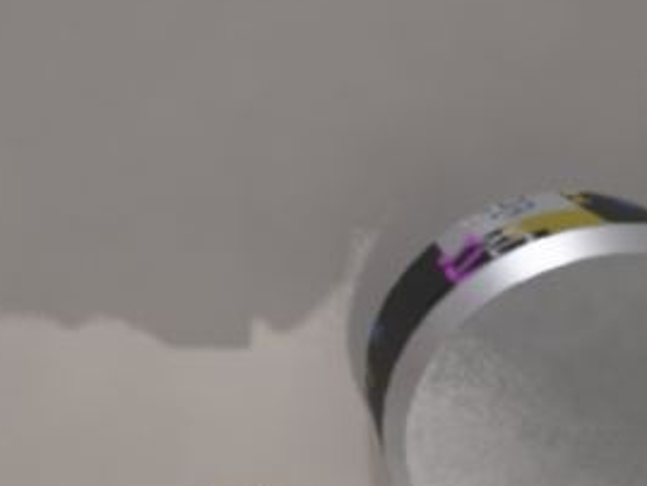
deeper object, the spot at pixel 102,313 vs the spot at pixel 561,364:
the spot at pixel 102,313
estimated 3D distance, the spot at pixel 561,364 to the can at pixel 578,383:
6 millimetres
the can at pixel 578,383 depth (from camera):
140 millimetres
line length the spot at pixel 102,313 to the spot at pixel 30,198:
32 millimetres
